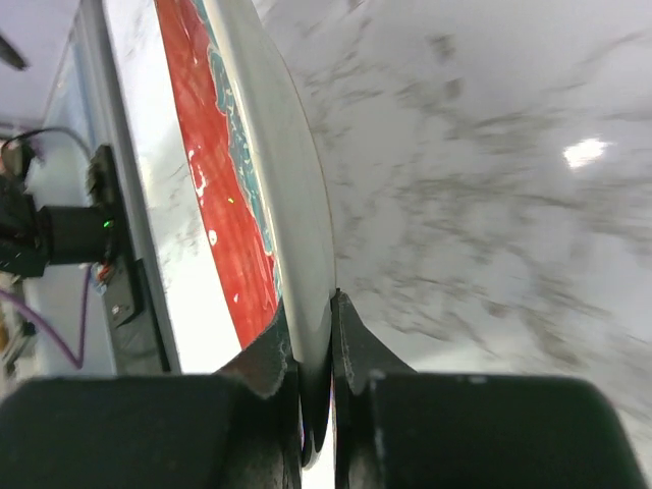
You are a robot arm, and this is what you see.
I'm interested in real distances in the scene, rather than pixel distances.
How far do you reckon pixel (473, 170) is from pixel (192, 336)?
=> About 10.5 in, straight-line.
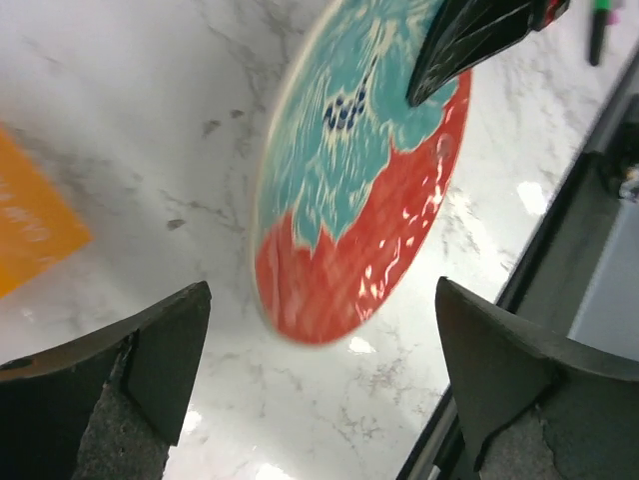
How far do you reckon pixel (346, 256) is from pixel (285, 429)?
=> About 5.2 in, straight-line.
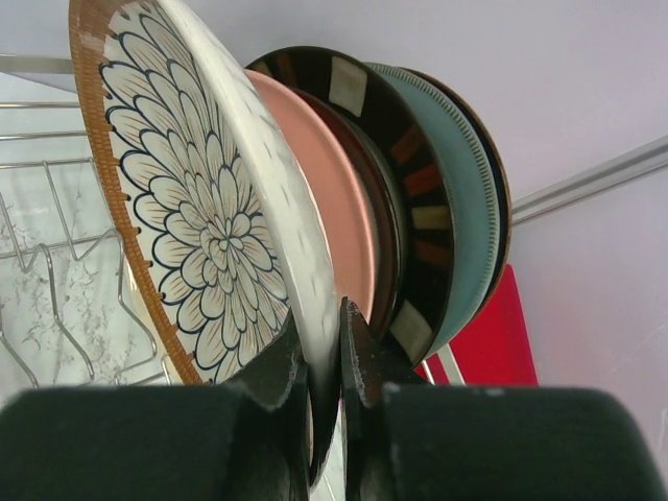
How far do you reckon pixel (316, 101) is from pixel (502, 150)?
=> About 13.4 in, straight-line.
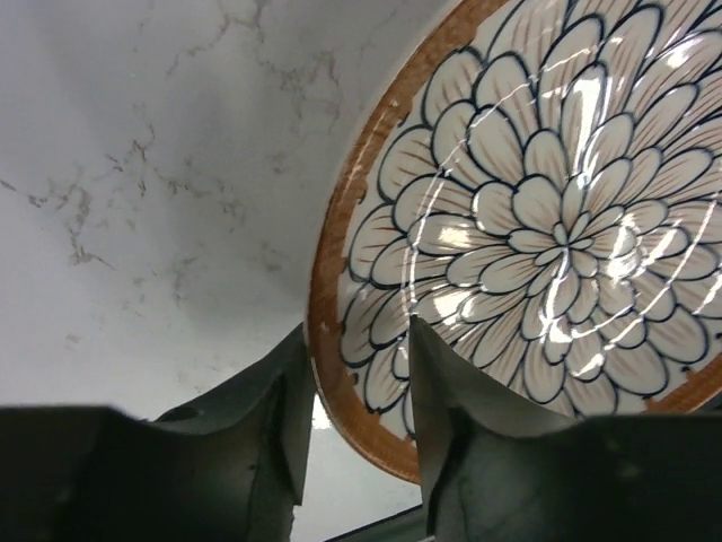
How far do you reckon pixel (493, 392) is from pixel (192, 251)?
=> About 3.9 in, straight-line.
